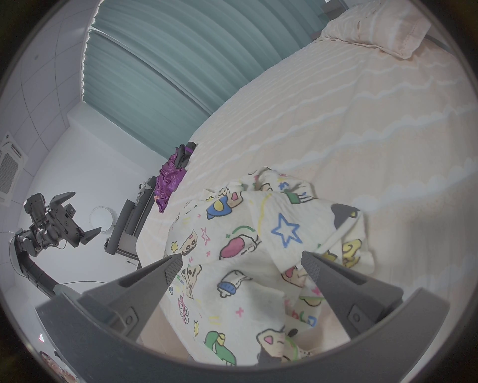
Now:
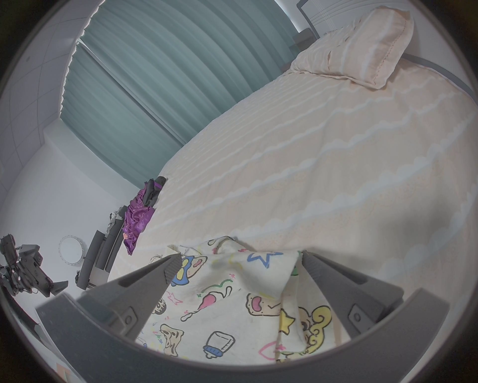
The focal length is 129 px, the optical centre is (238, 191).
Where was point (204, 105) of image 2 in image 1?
[232, 74]
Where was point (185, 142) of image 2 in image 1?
[213, 111]
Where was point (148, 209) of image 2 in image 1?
[180, 170]
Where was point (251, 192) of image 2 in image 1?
[288, 135]
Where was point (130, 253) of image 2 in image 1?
[161, 211]
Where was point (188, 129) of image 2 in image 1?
[216, 99]
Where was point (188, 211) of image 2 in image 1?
[224, 161]
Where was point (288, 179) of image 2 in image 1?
[323, 121]
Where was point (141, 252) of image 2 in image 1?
[174, 207]
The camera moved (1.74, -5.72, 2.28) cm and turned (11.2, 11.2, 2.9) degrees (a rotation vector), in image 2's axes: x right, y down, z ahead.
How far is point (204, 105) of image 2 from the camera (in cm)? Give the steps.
Same point in image 1: (232, 74)
Lens distortion: too large to triangulate
Estimated depth ≈ 118.8 cm
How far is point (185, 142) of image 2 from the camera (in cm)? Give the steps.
Same point in image 1: (213, 111)
Lens distortion: too large to triangulate
Estimated depth ≈ 150.2 cm
